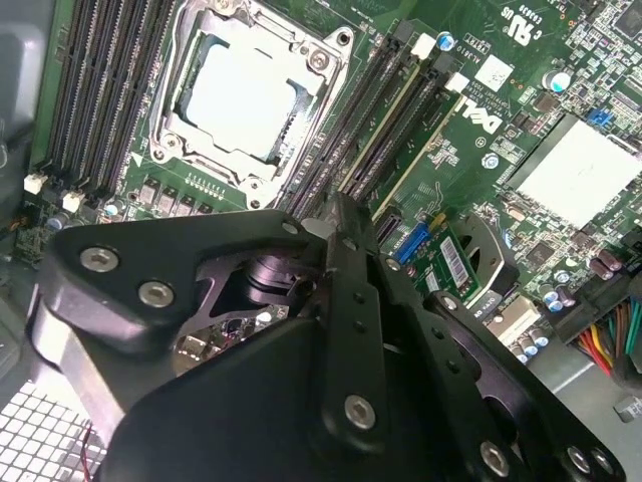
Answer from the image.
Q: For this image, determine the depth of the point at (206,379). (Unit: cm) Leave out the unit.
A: 6.6
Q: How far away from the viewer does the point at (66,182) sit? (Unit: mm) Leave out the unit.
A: 208
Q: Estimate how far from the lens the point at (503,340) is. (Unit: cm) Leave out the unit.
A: 24.0
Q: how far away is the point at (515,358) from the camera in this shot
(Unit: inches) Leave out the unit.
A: 4.4
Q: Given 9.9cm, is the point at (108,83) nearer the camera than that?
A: no
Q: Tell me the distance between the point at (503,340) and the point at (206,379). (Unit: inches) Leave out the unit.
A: 8.7
